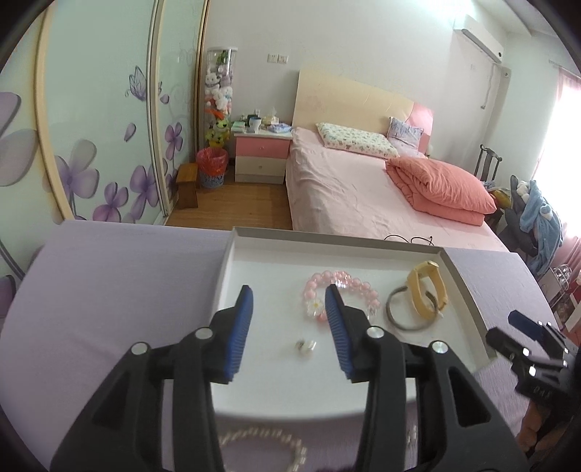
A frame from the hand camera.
**Distance of the surface at (370, 132) from camera < 990 millimeters? True or false?**
false

**How long would a straight line from the surface at (131, 93) to the surface at (210, 355) be? I need it in mm.**
1222 millimeters

**Is the surface at (256, 246) more remote from the camera than the surface at (131, 93)? True or false?**
false

**Distance of the surface at (124, 292) from the lens? I need it in mm.**
202 millimeters

**Looking at this photo, would you say the surface at (116, 207) is nearer to the camera than the surface at (316, 352)? True or false?**
false

**please estimate depth for the surface at (210, 355)
I need it in mm.**
67 millimeters

